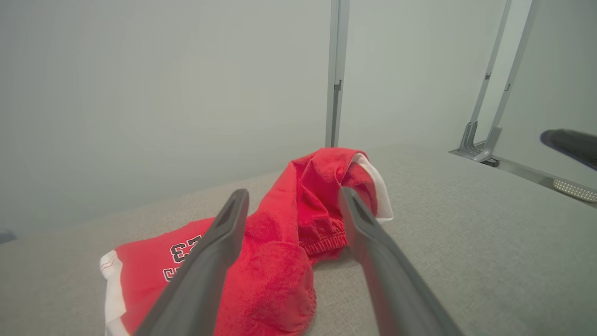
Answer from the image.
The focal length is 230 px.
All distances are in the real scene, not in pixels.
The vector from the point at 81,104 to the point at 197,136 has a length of 0.256 m.
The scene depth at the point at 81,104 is 0.489 m.
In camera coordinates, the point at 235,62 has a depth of 0.603 m.
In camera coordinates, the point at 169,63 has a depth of 0.536 m.
